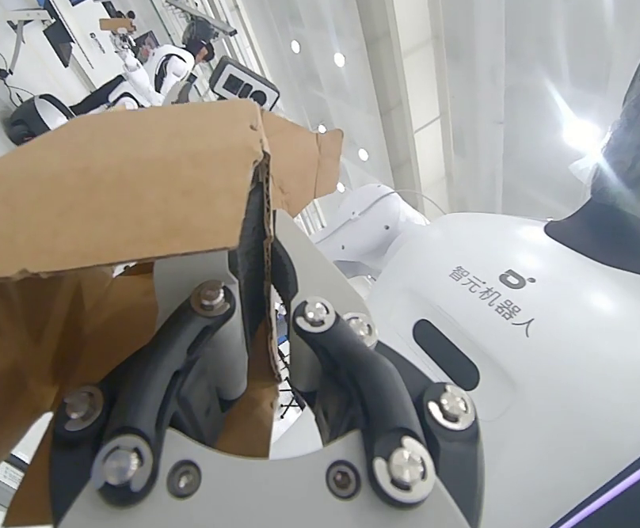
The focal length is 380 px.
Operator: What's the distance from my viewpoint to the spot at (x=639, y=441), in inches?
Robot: 10.3 inches
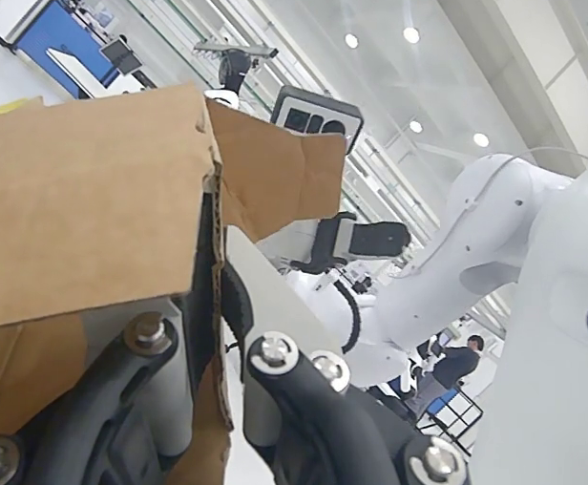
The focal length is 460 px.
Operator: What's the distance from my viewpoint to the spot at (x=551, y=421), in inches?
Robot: 12.8 inches
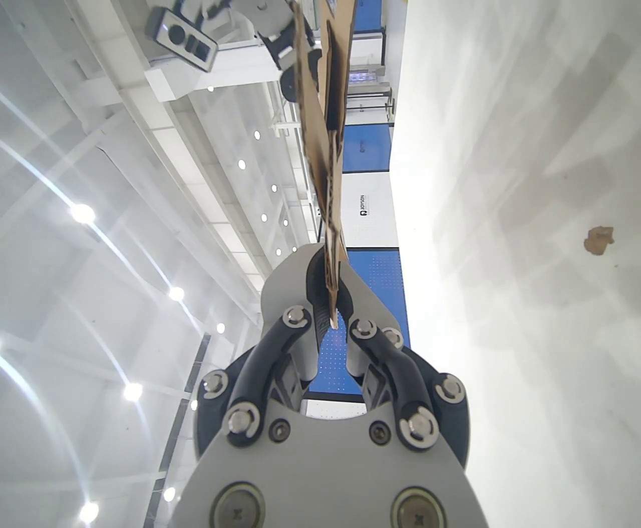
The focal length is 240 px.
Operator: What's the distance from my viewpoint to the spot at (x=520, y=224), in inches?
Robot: 5.6 inches
